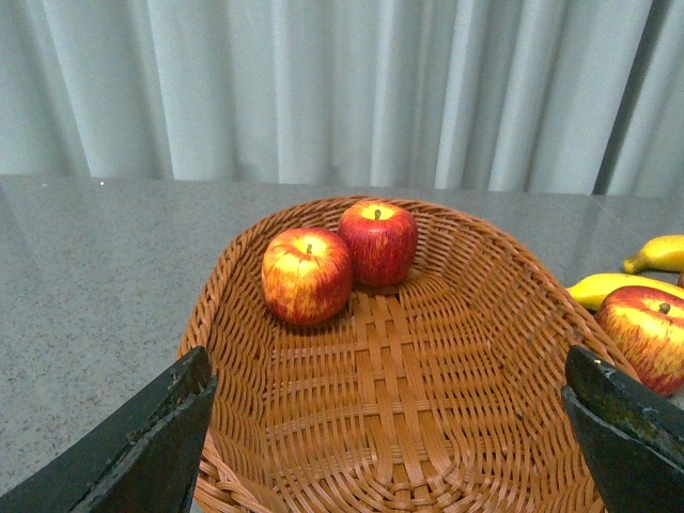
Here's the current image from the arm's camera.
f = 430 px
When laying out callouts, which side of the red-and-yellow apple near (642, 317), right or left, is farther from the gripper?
Right
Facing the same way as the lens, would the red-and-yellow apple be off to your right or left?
Right
